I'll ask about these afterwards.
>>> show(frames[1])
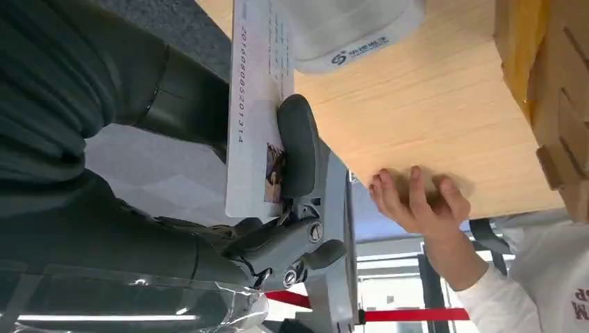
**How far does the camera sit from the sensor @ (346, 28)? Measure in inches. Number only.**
6.6

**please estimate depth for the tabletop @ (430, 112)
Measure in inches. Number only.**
10.8

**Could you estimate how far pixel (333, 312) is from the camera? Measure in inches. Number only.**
45.0

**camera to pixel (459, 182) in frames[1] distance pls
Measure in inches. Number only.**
15.8

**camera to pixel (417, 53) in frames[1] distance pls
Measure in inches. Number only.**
8.5

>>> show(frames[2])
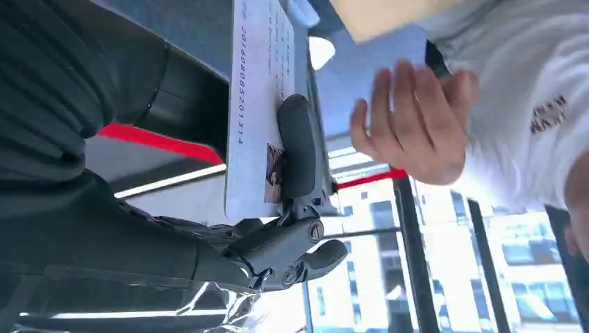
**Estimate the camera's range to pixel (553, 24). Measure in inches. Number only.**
24.0

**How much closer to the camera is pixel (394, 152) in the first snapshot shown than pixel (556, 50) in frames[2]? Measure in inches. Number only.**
9.8

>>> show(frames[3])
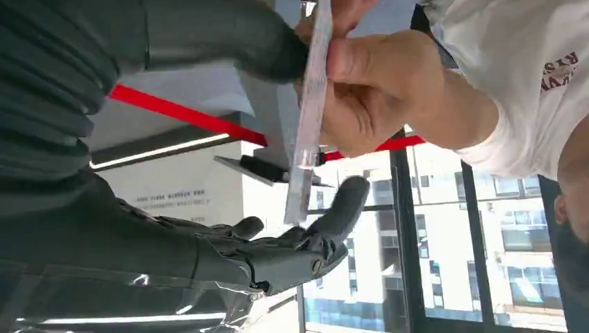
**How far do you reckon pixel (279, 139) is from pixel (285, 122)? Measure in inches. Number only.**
3.1

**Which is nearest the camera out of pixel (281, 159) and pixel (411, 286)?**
pixel (281, 159)

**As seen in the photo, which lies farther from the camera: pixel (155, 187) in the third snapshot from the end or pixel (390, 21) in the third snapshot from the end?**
pixel (155, 187) in the third snapshot from the end

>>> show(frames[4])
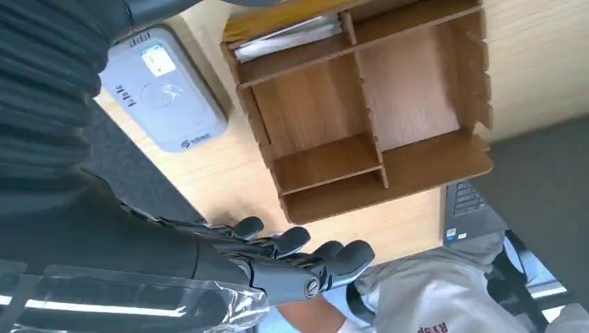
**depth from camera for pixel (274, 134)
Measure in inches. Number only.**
12.0

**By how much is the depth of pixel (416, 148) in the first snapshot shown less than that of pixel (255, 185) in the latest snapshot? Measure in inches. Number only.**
4.1

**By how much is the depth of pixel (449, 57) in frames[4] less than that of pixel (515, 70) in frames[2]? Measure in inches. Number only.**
14.3

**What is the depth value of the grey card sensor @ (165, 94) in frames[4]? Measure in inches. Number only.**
11.6

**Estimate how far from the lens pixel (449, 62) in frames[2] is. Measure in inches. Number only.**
32.8

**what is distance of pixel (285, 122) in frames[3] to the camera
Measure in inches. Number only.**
48.4

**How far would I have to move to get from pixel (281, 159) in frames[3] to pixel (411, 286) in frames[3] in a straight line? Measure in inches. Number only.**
118.4

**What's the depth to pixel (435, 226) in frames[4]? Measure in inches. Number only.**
22.5

